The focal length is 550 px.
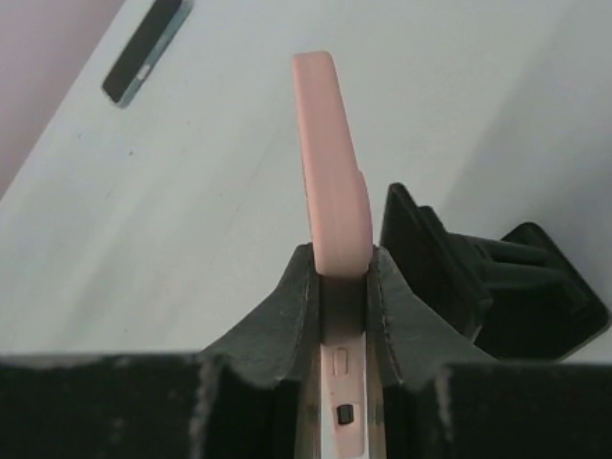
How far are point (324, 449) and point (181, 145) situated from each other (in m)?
0.330

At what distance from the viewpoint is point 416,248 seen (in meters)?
0.209

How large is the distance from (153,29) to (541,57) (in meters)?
0.473

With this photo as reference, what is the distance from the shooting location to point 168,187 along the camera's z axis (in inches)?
21.24

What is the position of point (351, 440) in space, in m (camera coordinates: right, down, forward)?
(0.012, 0.056, 0.148)

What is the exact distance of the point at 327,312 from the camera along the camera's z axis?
127 millimetres

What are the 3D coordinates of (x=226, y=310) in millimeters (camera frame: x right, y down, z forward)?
(-62, 63, 438)

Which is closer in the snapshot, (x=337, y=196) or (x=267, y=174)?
(x=337, y=196)

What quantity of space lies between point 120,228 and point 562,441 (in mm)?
581

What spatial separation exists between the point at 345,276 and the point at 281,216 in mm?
312

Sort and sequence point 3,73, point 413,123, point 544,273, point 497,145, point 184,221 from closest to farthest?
1. point 544,273
2. point 497,145
3. point 413,123
4. point 184,221
5. point 3,73

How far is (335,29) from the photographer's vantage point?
1.491 feet

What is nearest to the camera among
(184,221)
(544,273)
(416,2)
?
(544,273)

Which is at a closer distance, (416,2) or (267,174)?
(416,2)

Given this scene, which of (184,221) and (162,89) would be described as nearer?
(184,221)

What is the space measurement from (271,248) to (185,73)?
0.867 ft

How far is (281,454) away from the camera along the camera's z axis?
6.1cm

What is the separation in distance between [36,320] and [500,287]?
1.840 feet

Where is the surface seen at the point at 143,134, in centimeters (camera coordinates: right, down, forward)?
(-17.6, -10.4, 60.2)

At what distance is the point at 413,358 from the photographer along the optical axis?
7.4 centimetres

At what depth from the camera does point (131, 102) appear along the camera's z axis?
25.34 inches

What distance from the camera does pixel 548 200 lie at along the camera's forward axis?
297 mm

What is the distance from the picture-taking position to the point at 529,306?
274 mm
